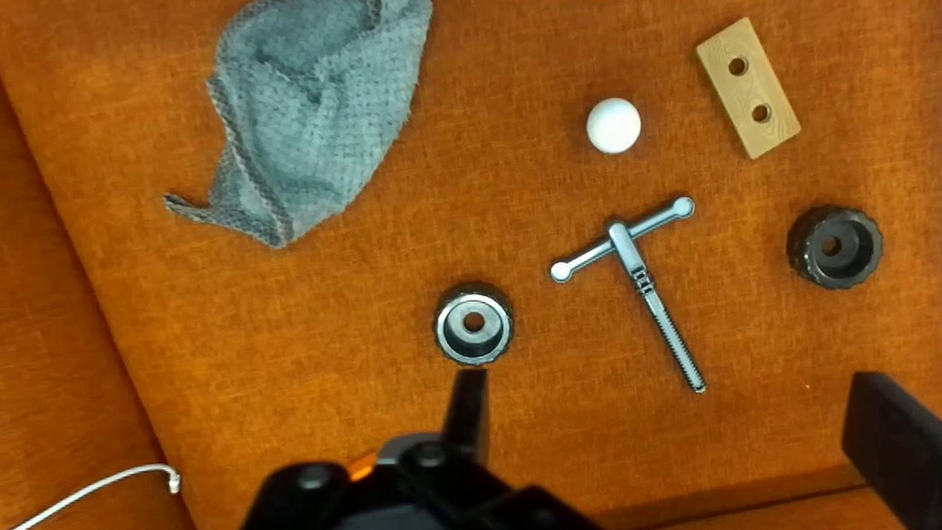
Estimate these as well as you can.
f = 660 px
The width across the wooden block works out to 40 millimetres.
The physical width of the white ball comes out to 36 millimetres.
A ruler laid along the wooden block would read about 87 millimetres.
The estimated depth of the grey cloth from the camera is 436 millimetres.
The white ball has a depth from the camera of 440 millimetres.
